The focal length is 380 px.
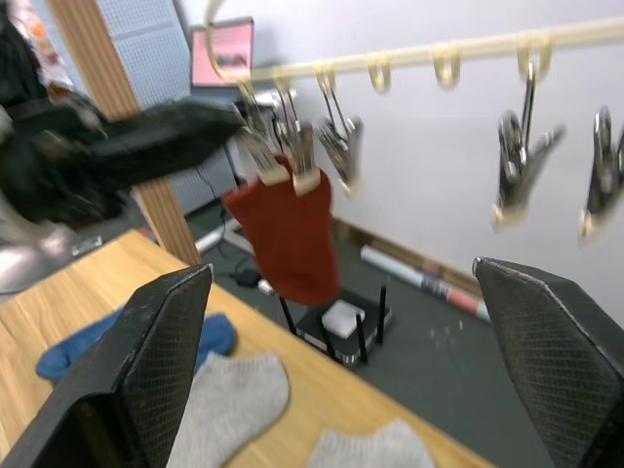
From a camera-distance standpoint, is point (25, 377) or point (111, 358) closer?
point (111, 358)

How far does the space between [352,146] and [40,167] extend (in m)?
0.162

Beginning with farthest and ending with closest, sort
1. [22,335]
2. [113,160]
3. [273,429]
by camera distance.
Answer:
[22,335], [273,429], [113,160]

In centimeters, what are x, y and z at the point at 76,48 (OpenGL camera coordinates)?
(-25.6, 19.9, -40.7)

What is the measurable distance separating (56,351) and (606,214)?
49.7 cm

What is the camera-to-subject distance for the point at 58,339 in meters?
0.438

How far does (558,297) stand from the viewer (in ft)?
0.237

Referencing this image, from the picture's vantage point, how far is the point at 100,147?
0.163m

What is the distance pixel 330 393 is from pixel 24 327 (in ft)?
1.309

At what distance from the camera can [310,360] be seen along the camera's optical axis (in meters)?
0.357

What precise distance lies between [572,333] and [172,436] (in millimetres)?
76

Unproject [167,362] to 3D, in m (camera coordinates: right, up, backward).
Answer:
(-0.028, -0.025, -0.072)

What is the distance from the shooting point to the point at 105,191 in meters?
0.173

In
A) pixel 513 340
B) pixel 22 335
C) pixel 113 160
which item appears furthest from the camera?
pixel 22 335

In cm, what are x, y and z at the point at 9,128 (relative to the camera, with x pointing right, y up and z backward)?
(-13.0, 4.4, -16.0)

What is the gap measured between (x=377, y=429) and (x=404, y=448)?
0.98 inches

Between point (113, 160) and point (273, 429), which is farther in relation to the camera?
point (273, 429)

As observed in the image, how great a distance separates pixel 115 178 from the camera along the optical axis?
170 millimetres

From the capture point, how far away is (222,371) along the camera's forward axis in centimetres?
35.5

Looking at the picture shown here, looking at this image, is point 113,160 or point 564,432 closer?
point 564,432

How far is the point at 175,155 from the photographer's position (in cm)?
16.5

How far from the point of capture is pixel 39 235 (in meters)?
0.178
